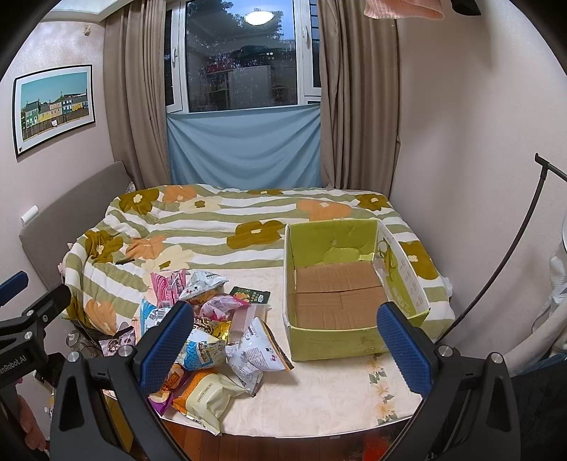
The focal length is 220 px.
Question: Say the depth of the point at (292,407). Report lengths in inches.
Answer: It's 11.0 in away.

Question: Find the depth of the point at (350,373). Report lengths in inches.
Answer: The depth is 12.8 in.

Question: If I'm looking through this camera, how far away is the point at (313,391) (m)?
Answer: It's 0.304 m away.

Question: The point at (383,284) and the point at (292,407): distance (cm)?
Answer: 35.8 cm or so.

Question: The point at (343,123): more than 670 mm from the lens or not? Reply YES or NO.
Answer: YES

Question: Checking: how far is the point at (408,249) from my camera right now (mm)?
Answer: It's roughly 870 mm from the lens.

